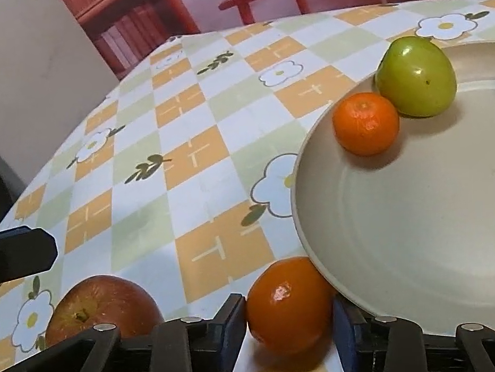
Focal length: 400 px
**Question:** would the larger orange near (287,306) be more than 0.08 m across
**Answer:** no

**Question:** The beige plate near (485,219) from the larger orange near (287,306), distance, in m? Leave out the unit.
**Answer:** 0.10

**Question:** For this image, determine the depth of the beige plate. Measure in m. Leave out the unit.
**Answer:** 0.17

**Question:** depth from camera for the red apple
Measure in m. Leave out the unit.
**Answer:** 0.16

